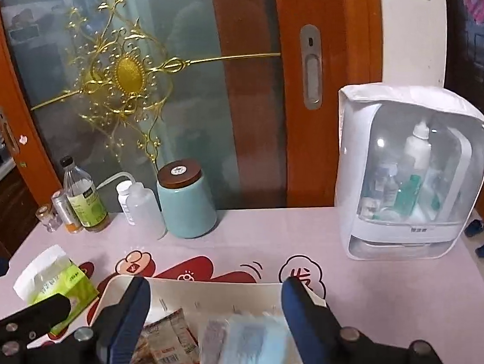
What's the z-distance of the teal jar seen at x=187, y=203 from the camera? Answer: The teal jar seen at x=187, y=203 sits about 50.1 cm away.
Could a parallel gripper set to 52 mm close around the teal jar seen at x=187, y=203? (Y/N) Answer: N
